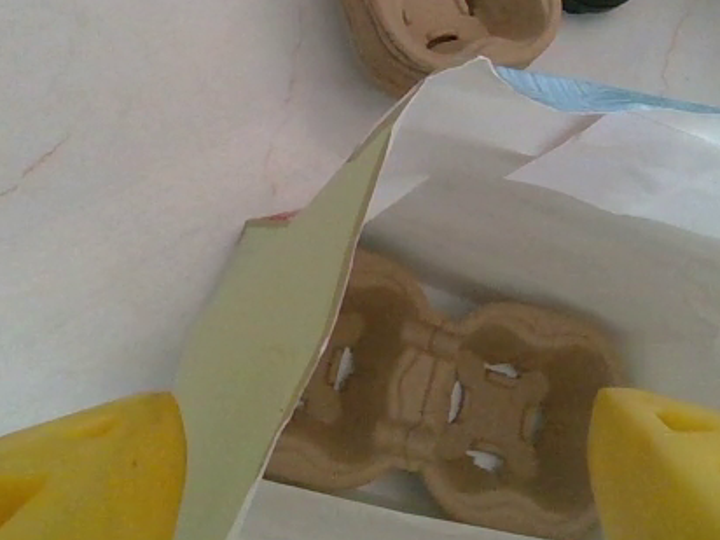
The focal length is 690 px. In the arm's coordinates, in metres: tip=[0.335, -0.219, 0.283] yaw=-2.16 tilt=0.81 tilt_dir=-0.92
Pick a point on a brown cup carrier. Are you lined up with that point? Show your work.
Brown cup carrier: pixel (472, 402)
Spot straight below the gripper: (211, 400)
Offset right in the image ≈ 0.130 m
Offset up in the image ≈ -0.002 m
Image right, in the arm's axes = (cos(yaw), sin(yaw)) = (cos(-2.16), sin(-2.16)) = (-0.556, -0.831)
Image up, in the arm's axes = (-sin(yaw), cos(yaw)) = (0.831, -0.556)
Move = offset right × image right + offset up × image up = 0.130 × (-0.556, -0.831) + (-0.002) × (0.831, -0.556) = (-0.074, -0.107) m
Target = tip + move = (0.335, -0.219) + (-0.074, -0.107) = (0.261, -0.326) m
Length of the move = √((-0.074)² + (-0.107)²) = 0.130 m
Lined up (within 0.02 m)? 0.130 ≥ 0.02, so no
